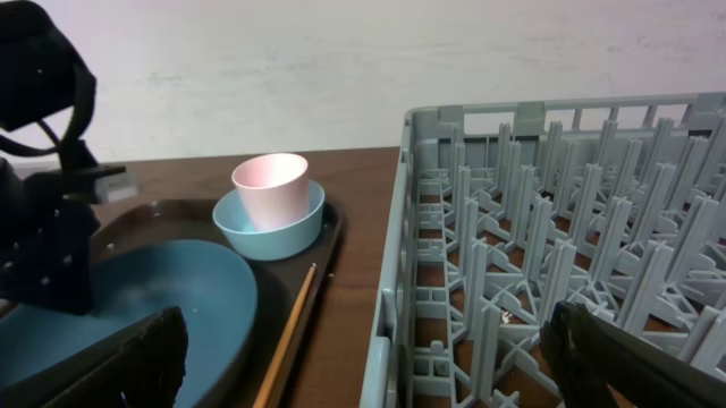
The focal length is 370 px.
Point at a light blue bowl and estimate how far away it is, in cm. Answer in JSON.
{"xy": [276, 244], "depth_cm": 36.3}
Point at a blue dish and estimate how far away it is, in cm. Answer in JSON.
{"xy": [187, 273], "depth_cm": 33.4}
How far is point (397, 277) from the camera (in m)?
0.210
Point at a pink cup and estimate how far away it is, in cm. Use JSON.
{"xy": [263, 202], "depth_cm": 34.9}
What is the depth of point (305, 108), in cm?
60.1
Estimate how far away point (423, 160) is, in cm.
47.8
